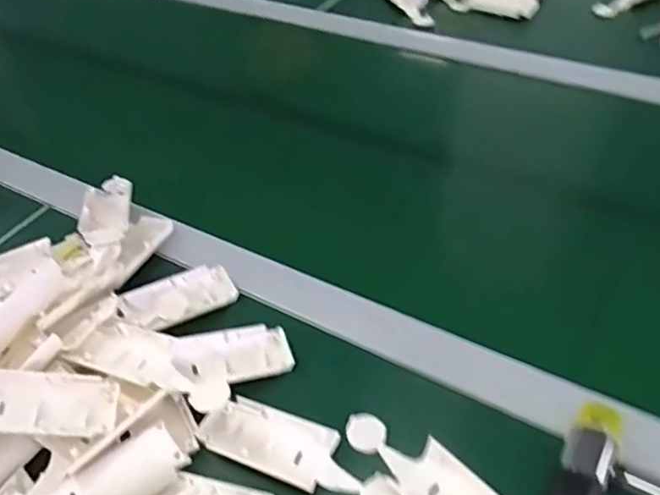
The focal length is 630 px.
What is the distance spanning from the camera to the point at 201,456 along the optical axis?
396 millimetres

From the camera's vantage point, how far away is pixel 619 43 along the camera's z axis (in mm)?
800

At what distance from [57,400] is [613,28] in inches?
30.79

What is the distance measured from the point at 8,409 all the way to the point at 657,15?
86.6 cm

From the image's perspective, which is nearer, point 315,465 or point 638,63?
point 315,465

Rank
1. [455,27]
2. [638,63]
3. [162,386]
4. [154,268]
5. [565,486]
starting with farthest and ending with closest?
[455,27]
[638,63]
[154,268]
[162,386]
[565,486]

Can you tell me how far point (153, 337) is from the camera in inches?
16.46

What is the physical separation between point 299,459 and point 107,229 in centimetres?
25.5

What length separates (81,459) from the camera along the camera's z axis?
37.0 centimetres

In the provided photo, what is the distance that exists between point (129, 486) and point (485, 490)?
0.209 metres

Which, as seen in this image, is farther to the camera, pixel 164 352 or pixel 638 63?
pixel 638 63

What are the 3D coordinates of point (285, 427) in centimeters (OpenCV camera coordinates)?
(-2.9, 11.7, 40.6)

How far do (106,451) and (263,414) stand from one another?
9.9cm

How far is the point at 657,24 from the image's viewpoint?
81.1cm

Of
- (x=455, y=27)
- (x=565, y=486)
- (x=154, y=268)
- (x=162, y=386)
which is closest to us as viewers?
(x=565, y=486)

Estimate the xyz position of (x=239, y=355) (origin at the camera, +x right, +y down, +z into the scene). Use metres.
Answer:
(-0.064, 0.077, 0.447)

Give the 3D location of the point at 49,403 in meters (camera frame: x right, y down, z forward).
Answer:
(-0.171, 0.095, 0.382)

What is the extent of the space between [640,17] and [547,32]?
0.120 metres

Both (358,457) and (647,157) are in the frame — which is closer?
(358,457)

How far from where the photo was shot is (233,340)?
45.2cm

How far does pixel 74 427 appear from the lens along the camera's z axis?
1.245ft

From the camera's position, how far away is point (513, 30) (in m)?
0.847

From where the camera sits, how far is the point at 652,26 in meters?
0.793
